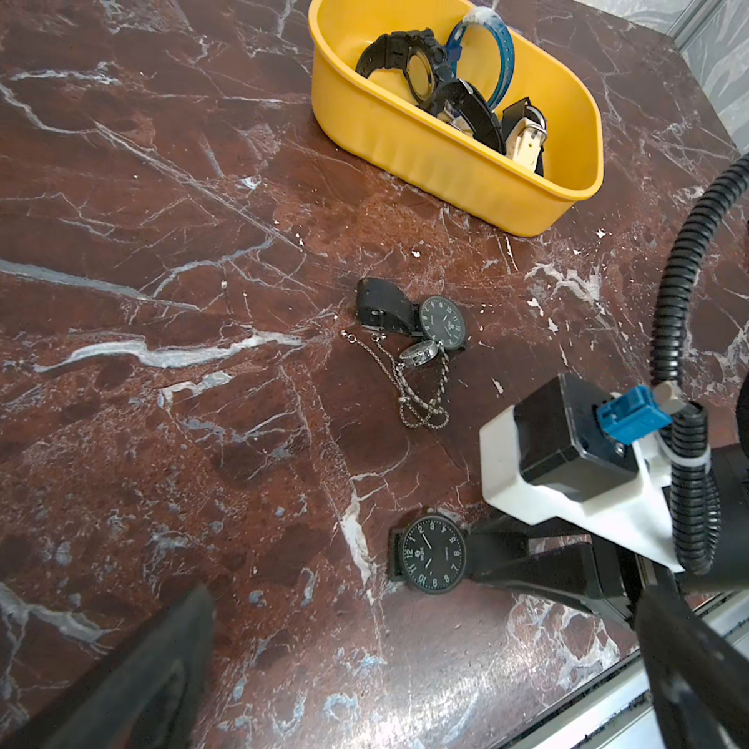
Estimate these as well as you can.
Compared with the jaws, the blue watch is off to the right.
